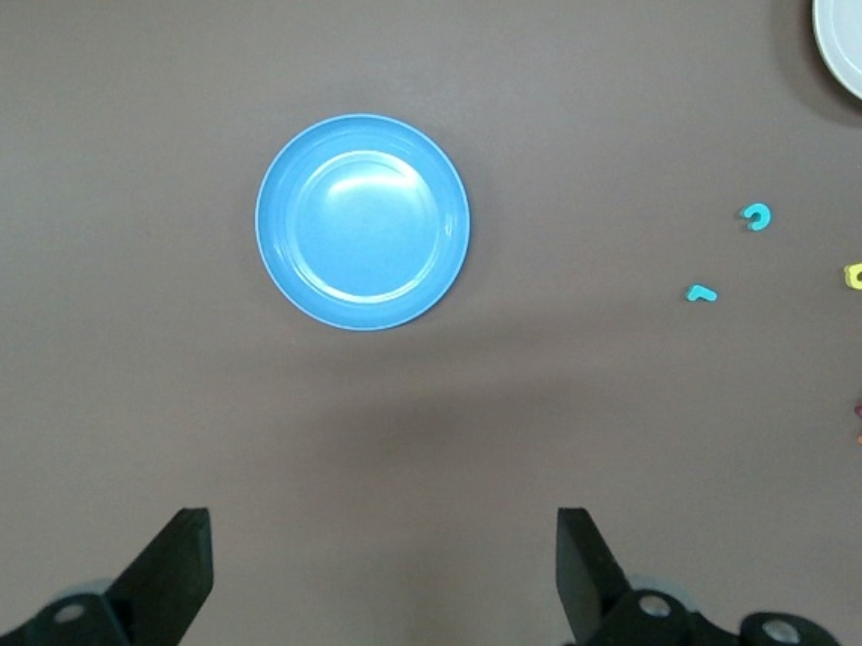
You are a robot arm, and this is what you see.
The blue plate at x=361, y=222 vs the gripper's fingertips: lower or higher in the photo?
higher
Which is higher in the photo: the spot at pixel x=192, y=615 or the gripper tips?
the gripper tips
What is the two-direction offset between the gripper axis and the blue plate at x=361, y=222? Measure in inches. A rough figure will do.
left 2in, up 4in
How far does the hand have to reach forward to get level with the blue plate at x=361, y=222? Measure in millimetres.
401mm
